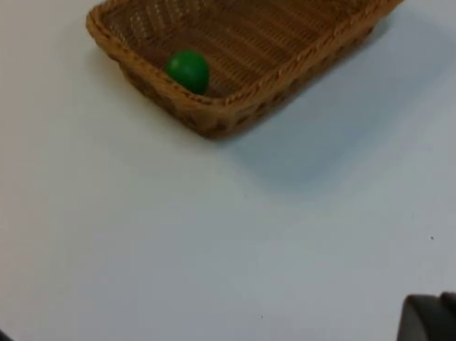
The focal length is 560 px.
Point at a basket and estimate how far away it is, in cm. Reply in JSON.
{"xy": [272, 13], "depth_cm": 63.9}
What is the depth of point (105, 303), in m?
0.421
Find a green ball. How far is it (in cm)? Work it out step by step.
Location: (187, 68)
Edges: (171, 56), (208, 81)
Apparent size = √((208 - 171)² + (81 - 56)²) = 45 px
Actual size ≈ 4.2 cm
Depth = focal length · actual size / apparent size = 560 · 4.2 / 45 = 52.3 cm
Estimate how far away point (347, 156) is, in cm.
51.3
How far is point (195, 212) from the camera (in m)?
0.473
